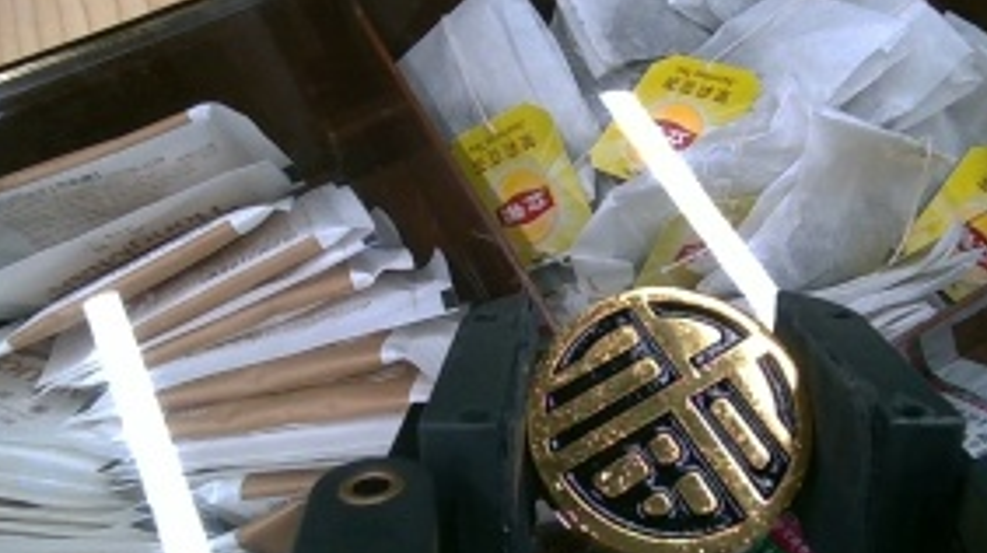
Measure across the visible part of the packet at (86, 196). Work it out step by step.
True size ≈ 1.4 cm
Opposite edges: (74, 156), (96, 226)
Apparent size = √((96 − 74)² + (226 − 156)²) = 73 px
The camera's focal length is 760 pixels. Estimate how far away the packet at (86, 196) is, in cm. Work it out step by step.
Distance from the camera = focal length × true size ÷ apparent size = 760 × 1.4 ÷ 73 = 14.6 cm
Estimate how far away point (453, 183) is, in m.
0.159
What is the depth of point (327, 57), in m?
0.171
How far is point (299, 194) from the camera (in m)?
0.191
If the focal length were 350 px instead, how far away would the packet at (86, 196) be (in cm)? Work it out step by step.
Distance from the camera = focal length × true size ÷ apparent size = 350 × 1.4 ÷ 73 = 6.7 cm
